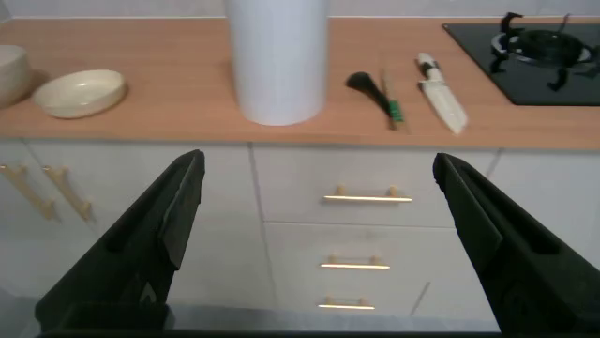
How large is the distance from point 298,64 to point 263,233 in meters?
0.36

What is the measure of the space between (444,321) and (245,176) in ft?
2.46

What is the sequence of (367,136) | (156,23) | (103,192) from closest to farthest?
(367,136)
(103,192)
(156,23)

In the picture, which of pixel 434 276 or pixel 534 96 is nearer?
pixel 534 96

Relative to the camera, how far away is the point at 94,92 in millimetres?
507

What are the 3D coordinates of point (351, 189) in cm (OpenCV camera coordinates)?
(8.9, 3.7, 51.6)

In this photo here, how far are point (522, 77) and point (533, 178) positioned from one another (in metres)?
0.19

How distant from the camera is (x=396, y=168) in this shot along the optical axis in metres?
0.48

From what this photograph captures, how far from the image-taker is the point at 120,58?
0.59 m

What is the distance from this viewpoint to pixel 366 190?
1.695ft

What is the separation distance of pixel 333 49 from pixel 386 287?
573 mm

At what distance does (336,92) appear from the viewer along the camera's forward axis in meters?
0.51

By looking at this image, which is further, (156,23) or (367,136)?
(156,23)

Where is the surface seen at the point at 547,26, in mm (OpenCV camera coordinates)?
(576, -322, 704)

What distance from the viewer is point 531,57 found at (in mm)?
598

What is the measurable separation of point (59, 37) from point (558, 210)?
1.05 m

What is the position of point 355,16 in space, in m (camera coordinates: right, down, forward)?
(0.150, -0.389, 0.793)

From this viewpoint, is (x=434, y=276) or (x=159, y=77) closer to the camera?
(x=159, y=77)

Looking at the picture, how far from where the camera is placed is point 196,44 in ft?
2.11

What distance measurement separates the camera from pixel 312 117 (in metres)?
0.45

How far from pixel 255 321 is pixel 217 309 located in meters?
0.12

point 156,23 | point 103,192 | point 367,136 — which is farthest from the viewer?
point 156,23

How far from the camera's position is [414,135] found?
427 millimetres
